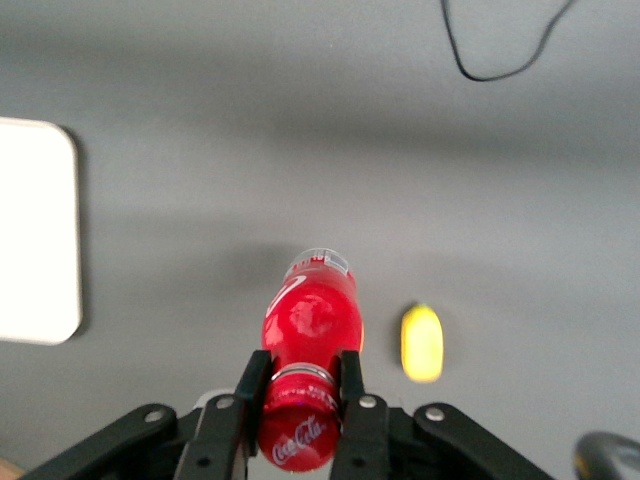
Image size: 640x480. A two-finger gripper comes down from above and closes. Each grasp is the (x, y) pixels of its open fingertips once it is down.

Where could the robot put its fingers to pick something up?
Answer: [[390, 339], [444, 336]]

